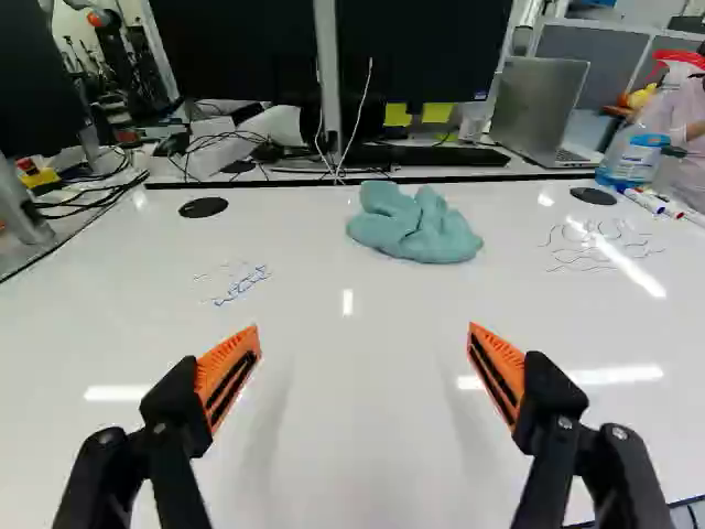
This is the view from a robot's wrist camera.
Input: Checking: how far is the white desk near [354, 463] from the crumpled green towel near [413, 224]?
Output: ~0.323 metres
Input: quick check: the spot at [611, 249] or the white desk near [354, 463] closer to cam?
Output: the white desk near [354, 463]
Input: In this photo, does the spot at [420, 285] lie less than 0.16 metres from the point the shot was taken from? Reply YES or NO.
Output: NO
Input: Which one is closer to the lens, the crumpled green towel near [413, 224] or the spot at [68, 105], in this image?
Output: the crumpled green towel near [413, 224]
Input: What's the camera's distance to the spot at [554, 35]?
Output: ~2.032 metres
